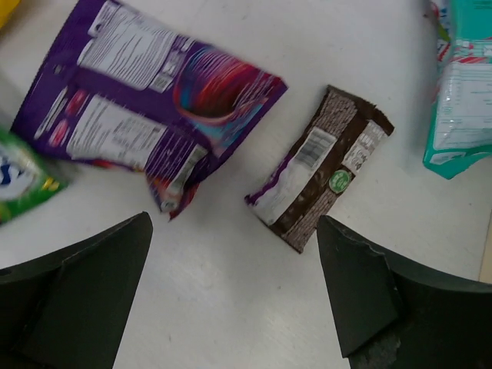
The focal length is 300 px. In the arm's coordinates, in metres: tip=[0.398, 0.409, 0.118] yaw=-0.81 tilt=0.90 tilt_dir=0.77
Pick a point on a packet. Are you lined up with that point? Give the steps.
Packet: at (347, 127)
Where the gripper would land if lowered vertically: (240, 211)
Gap right in the image ≈ 0.078 m
Gap up in the image ≈ 0.062 m
Image right, in the arm's axes = (cos(yaw), sin(yaw)) = (cos(-0.81), sin(-0.81)) = (0.689, -0.724)
Image up, in the arm's axes = (-sin(yaw), cos(yaw)) = (0.724, 0.689)
Move = gap right · image right + gap up · image up = 0.078 · (0.689, -0.724) + 0.062 · (0.724, 0.689) = (0.099, -0.014) m
Target = tip + move = (0.398, 0.409) + (0.099, -0.014) = (0.497, 0.395) m
Length of the move = √(0.099² + (-0.014)²) = 0.100 m
Lined up (within 0.02 m)? 0.100 ≥ 0.02, so no
